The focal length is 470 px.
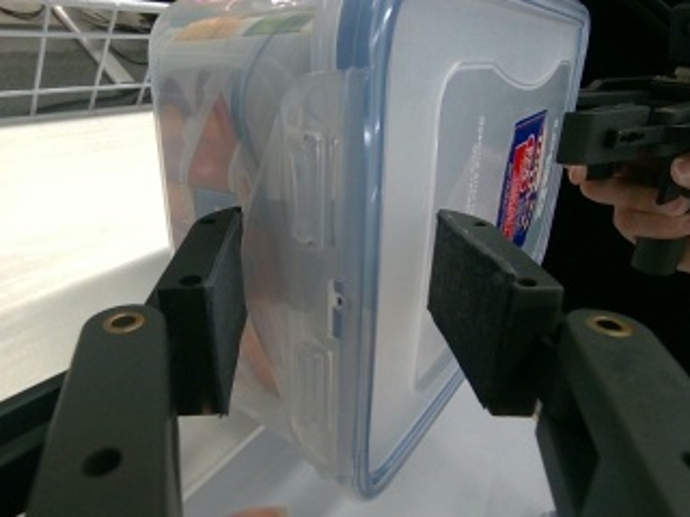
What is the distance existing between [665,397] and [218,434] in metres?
0.320

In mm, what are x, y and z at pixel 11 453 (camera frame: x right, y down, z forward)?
(-46, 27, 60)

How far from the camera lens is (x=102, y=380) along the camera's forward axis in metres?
0.062

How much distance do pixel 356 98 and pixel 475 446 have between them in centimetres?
46.9

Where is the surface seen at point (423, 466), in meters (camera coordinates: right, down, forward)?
(0.071, 0.190, 0.434)

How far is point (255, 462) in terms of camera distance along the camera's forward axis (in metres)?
0.350

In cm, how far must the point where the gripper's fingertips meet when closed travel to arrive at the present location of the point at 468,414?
45.7

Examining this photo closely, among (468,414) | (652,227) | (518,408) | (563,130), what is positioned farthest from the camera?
(468,414)

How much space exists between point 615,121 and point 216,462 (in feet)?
1.017

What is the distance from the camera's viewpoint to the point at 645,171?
28.7cm

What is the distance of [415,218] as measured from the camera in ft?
0.451

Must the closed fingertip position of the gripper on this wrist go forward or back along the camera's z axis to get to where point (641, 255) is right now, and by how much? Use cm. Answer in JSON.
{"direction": "forward", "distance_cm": 20.5}

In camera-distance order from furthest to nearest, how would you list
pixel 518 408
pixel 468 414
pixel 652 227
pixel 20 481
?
pixel 468 414, pixel 652 227, pixel 518 408, pixel 20 481

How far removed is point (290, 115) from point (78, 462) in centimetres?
8.2

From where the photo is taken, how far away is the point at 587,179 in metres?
0.300

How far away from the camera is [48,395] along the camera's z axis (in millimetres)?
68

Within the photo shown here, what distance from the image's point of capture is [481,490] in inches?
17.93

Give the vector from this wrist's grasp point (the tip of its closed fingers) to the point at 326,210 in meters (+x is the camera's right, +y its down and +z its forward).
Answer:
(0.000, -0.006, -0.002)

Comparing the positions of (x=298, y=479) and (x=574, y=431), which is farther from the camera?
(x=298, y=479)

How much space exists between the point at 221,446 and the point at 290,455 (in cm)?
6.3

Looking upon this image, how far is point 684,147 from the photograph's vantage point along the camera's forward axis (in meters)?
0.229

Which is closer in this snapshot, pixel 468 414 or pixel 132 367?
pixel 132 367

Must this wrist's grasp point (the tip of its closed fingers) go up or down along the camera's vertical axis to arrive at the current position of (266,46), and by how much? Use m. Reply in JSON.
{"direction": "up", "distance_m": 0.046}

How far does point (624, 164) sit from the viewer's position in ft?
0.962

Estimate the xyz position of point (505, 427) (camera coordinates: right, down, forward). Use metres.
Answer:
(0.175, 0.186, 0.528)

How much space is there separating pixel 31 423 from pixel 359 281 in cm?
6.6
